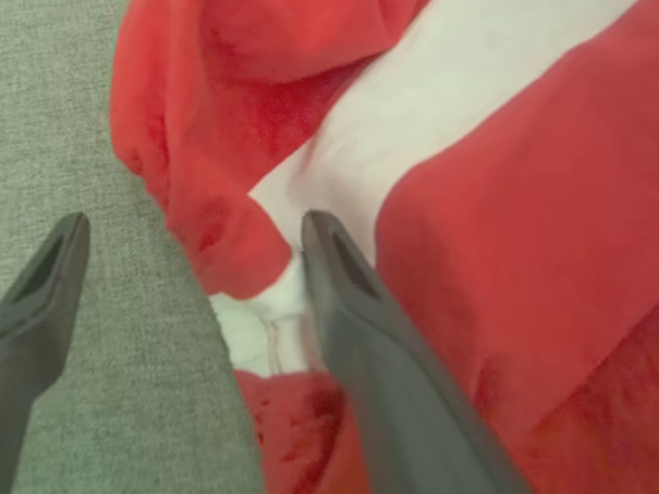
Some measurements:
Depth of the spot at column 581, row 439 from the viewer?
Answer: Approx. 11.7 cm.
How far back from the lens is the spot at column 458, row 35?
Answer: Approx. 14.0 cm.
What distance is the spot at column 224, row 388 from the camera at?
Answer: Approx. 12.0 cm.
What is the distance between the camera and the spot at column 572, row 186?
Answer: Approx. 12.5 cm.
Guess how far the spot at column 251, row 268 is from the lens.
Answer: Approx. 11.3 cm.
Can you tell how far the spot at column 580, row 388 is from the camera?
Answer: Approx. 12.1 cm.
